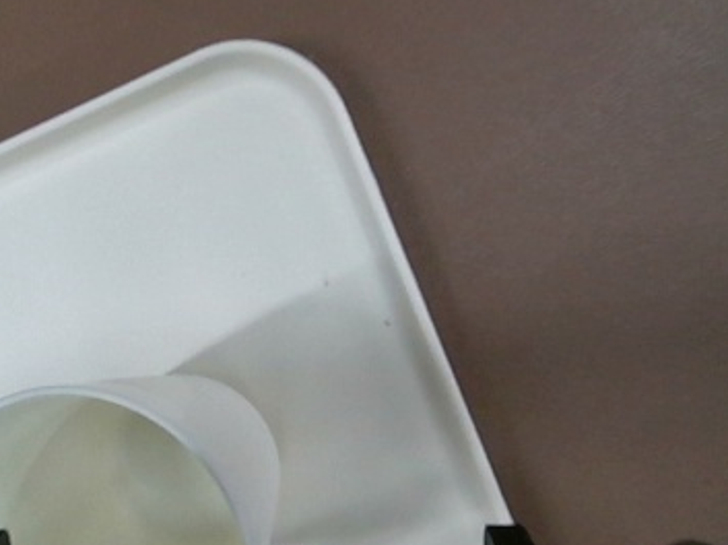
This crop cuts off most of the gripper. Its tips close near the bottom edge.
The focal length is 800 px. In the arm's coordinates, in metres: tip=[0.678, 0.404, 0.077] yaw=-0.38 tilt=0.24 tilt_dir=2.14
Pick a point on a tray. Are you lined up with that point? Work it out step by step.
Tray: pixel (192, 223)
Where the gripper would land: (311, 453)
Offset right in the picture ≈ -0.035 m
Offset up in the picture ≈ 0.069 m
Picture right, in the arm's axes = (cos(yaw), sin(yaw)) = (cos(-0.38), sin(-0.38)) = (0.929, -0.371)
Picture up, in the arm's axes = (-sin(yaw), cos(yaw)) = (0.371, 0.929)
Move = offset right × picture right + offset up × picture up = -0.035 × (0.929, -0.371) + 0.069 × (0.371, 0.929) = (-0.007, 0.077) m
New position = tip + move = (0.678, 0.404) + (-0.007, 0.077) = (0.671, 0.481) m
Length of the move = √((-0.007)² + 0.077²) = 0.077 m
Lined up (within 0.02 m)? 0.077 ≥ 0.02, so no
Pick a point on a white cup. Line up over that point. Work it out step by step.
White cup: pixel (133, 488)
Where the gripper would land: (311, 453)
Offset right in the picture ≈ -0.054 m
Offset up in the picture ≈ -0.011 m
Picture right, in the arm's axes = (cos(yaw), sin(yaw)) = (cos(-0.38), sin(-0.38)) = (0.929, -0.371)
Picture up, in the arm's axes = (-sin(yaw), cos(yaw)) = (0.371, 0.929)
Move = offset right × picture right + offset up × picture up = -0.054 × (0.929, -0.371) + (-0.011) × (0.371, 0.929) = (-0.054, 0.010) m
New position = tip + move = (0.678, 0.404) + (-0.054, 0.010) = (0.624, 0.414) m
Length of the move = √((-0.054)² + 0.010²) = 0.055 m
Lined up already (within 0.02 m)? 0.055 ≥ 0.02, so no
